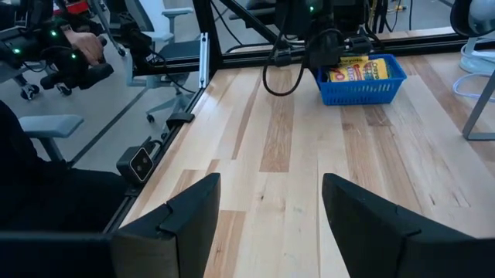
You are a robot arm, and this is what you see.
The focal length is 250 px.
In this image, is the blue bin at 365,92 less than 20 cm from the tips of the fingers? No
